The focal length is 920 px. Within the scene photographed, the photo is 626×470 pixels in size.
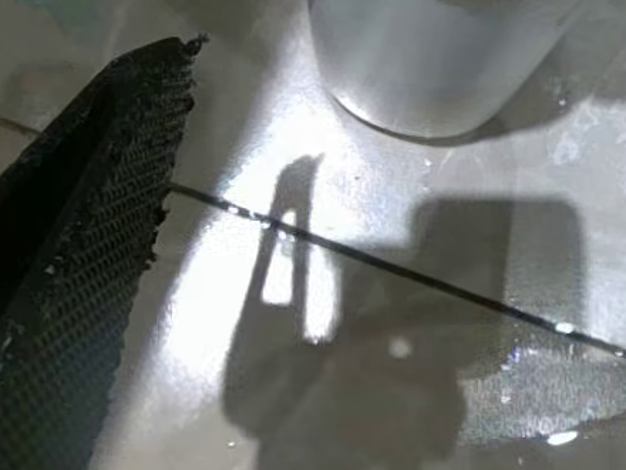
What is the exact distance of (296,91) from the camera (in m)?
0.27

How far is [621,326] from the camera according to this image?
0.27 metres

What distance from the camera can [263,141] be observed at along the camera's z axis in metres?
0.27

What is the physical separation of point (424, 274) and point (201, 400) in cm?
7.2

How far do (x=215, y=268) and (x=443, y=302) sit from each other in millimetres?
66

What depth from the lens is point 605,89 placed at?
0.27 meters

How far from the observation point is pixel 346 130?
0.27m

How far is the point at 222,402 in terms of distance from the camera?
0.880 ft

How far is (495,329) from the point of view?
0.881 feet

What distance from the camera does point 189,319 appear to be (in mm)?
271

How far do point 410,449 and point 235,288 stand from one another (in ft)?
0.22

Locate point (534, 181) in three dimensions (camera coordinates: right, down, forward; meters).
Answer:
(0.067, -0.016, 0.271)

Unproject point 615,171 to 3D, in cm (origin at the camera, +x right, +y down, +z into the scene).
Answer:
(9.3, -1.9, 27.1)

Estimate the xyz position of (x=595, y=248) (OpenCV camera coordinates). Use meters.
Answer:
(0.085, 0.004, 0.269)

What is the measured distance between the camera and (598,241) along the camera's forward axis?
0.884 feet

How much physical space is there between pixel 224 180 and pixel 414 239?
0.06 meters
